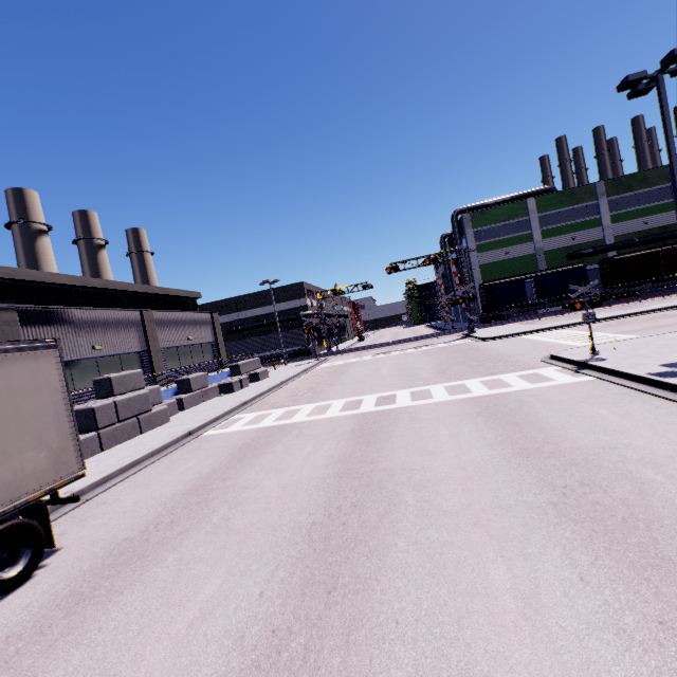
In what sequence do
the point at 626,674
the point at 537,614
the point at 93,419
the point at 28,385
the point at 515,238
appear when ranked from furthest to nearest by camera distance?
the point at 515,238, the point at 93,419, the point at 28,385, the point at 537,614, the point at 626,674

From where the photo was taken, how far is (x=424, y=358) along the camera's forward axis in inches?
960

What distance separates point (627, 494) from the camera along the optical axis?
4.92 m

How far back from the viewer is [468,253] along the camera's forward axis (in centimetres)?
4588

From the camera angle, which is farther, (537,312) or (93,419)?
(537,312)

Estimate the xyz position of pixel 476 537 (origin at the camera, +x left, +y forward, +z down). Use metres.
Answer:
(-1.88, 4.62, 2.72)

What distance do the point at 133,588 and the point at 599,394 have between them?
451 inches

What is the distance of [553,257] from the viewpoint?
1719 inches

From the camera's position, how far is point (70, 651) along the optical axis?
4023mm

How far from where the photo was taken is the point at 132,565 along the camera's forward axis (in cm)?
554

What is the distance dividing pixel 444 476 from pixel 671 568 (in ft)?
10.7

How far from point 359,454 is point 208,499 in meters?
3.58

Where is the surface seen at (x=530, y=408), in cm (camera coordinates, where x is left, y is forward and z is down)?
(-531, 937, 195)

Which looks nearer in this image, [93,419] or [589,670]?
[589,670]

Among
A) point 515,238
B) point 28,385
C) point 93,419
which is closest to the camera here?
point 28,385

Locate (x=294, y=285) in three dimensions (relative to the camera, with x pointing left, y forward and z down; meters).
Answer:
(6.48, 49.94, -7.88)

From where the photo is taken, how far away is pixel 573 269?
1524 inches

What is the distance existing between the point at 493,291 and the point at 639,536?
40080 millimetres

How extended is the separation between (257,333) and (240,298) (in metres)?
5.90

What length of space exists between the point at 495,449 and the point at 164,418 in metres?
15.0

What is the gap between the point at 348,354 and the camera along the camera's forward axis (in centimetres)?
3950

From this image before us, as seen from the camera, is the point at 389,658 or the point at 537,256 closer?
the point at 389,658

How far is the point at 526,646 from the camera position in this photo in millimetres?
3070
